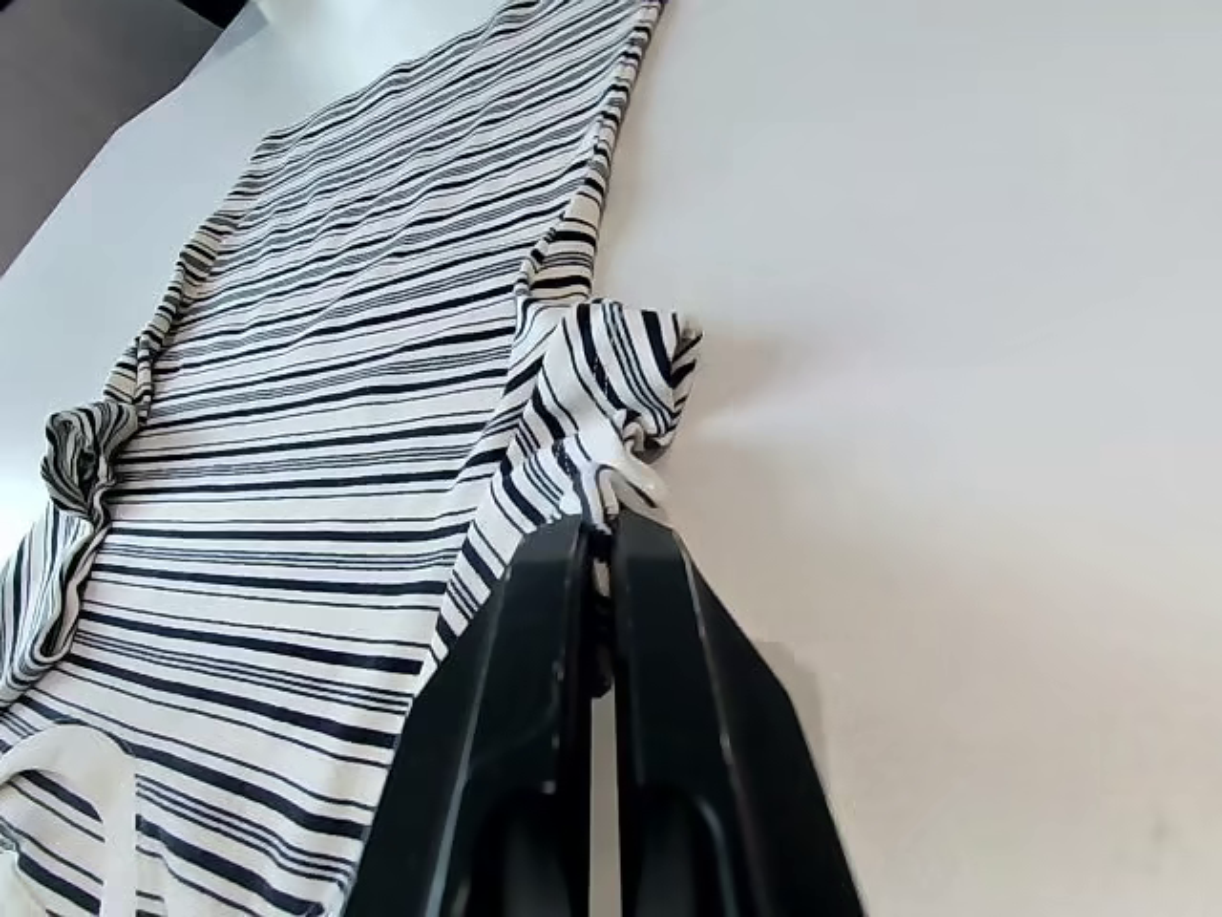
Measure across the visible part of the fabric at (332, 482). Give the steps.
Physical size ≈ 30.0 cm
Edge pixels: (128, 753), (629, 92)
Size in the image = √((629 − 128)² + (753 − 92)²) = 829 px
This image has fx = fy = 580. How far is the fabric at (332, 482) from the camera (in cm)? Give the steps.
Depth = focal length × physical size / size in the image = 580 × 30.0 / 829 = 21.0 cm
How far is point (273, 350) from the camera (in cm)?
27.8
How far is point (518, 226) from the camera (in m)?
0.226
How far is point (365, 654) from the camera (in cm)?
15.8
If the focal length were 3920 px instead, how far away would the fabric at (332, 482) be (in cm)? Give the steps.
Depth = focal length × physical size / size in the image = 3920 × 30.0 / 829 = 141.9 cm
